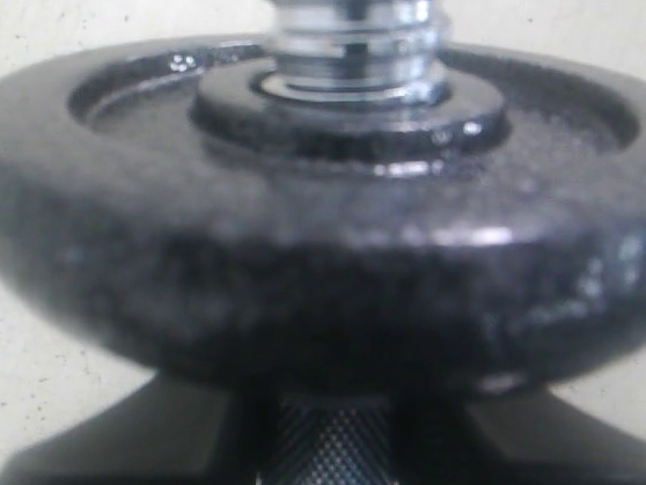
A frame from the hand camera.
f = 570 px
camera to point column 582, row 22 distance pls
Use mm.
196
Find the depth of point column 595, row 408. Use mm.
205
closest to cam between point column 623, row 404 and point column 14, row 63?
point column 14, row 63
Point column 12, row 368 — depth (mm)?
177
What is the depth value of point column 116, row 7 (mm)?
174
depth from camera for point column 529, row 9
Use mm.
193
Work out how far point column 529, row 9 is from point column 623, row 404. Use mm.
142
I'm wondering how far point column 595, row 408 is from point column 582, row 22. Use mm.
135
